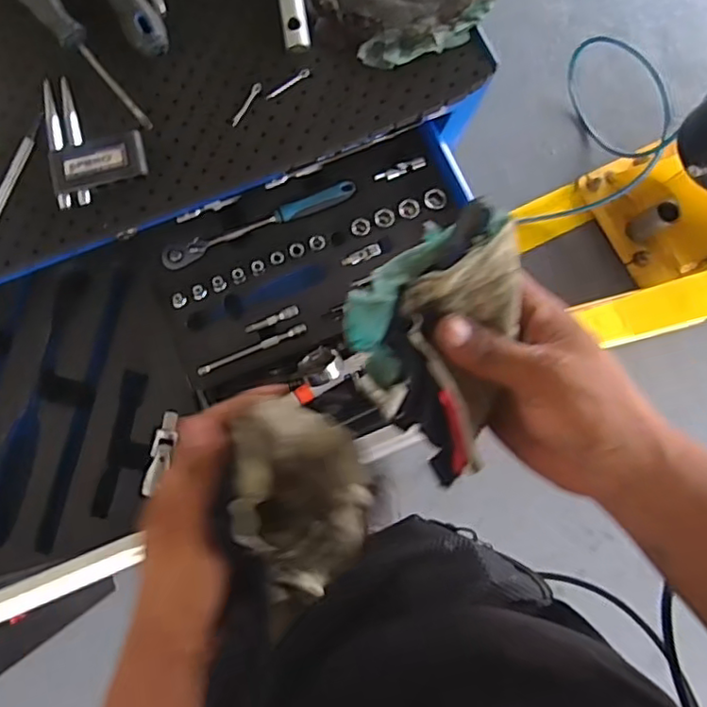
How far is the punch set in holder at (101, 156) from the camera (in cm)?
48.7
